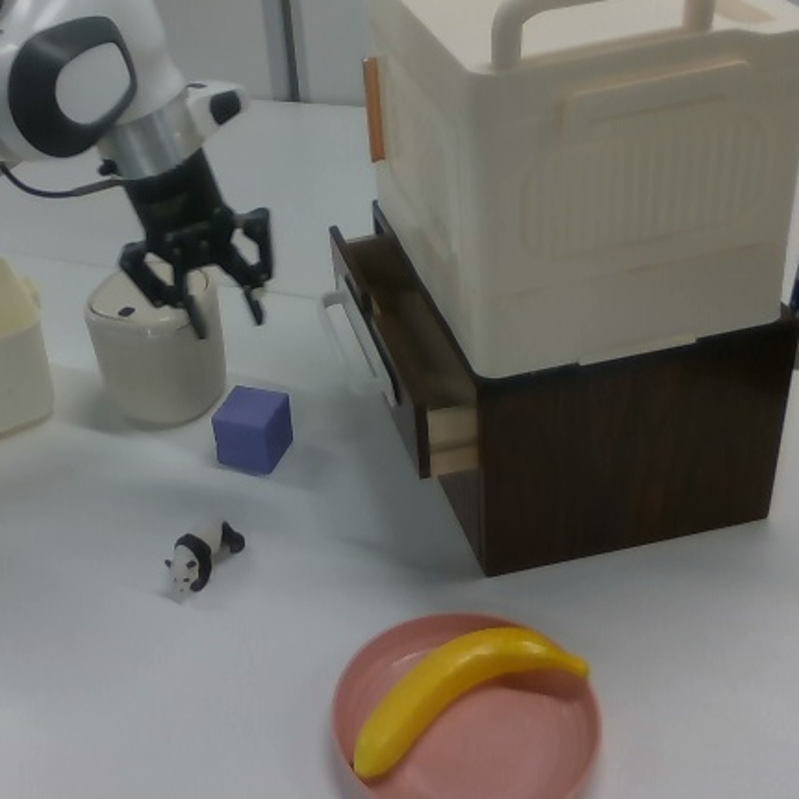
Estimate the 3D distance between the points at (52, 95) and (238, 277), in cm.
26.4
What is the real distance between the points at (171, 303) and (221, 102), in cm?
18.8
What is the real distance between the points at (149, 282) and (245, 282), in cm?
8.5
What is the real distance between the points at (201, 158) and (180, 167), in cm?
1.8
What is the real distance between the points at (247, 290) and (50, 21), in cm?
29.8
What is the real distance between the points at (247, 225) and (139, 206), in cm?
9.4
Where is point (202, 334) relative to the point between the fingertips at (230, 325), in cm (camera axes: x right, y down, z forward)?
-2.5, 0.8, -0.3
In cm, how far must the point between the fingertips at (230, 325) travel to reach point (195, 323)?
3.4
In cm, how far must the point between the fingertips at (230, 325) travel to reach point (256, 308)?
3.6
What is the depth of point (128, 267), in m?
0.978
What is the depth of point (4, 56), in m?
0.773
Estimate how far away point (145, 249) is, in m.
0.974
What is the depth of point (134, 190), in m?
0.910
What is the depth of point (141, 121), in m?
0.863
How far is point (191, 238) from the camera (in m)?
0.956
